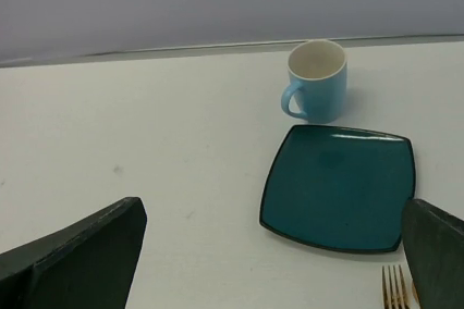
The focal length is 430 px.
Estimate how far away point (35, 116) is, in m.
0.75
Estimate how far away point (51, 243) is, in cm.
10.0
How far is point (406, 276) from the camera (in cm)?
48.0
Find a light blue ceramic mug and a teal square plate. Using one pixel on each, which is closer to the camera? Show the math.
Light blue ceramic mug: pixel (315, 61), depth ~ 61.3 cm
Teal square plate: pixel (340, 186), depth ~ 55.5 cm
Compare the depths: 55.5 < 61.3
Closer to the camera: teal square plate
